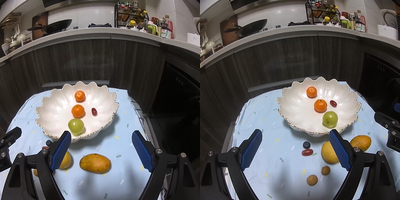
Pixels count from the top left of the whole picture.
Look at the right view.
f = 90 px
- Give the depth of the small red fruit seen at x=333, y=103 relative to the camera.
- 34.6 cm.
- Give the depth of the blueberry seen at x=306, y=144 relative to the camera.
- 23.7 cm.
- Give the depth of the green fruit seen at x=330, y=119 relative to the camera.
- 25.8 cm.
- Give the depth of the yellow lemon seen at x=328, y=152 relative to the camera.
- 18.2 cm.
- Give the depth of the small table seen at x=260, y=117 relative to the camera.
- 34.2 cm.
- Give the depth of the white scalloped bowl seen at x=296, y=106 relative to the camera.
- 37.0 cm.
